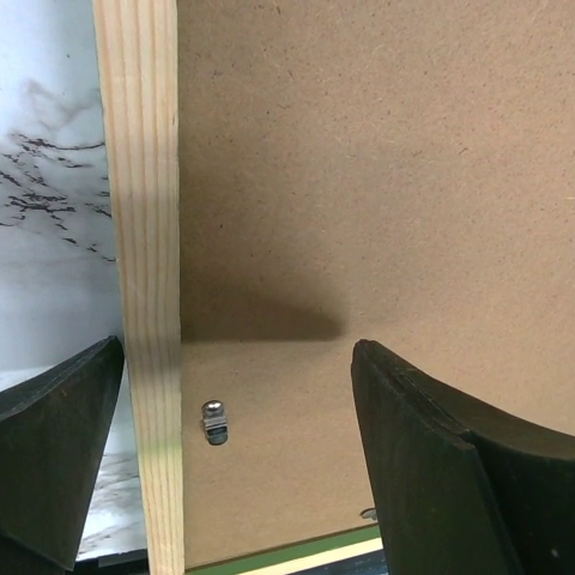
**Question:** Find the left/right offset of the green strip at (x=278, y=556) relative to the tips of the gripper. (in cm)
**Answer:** right: 1.6 centimeters

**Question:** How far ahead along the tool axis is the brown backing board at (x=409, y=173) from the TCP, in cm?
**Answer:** 3.3 centimeters

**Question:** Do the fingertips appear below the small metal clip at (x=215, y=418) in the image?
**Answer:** no

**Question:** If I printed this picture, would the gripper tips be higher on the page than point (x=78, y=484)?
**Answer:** yes

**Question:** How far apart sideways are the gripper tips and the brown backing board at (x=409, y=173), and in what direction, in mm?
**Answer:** right: 50 millimeters

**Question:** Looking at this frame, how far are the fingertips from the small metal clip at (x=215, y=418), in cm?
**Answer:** 3.7 centimeters

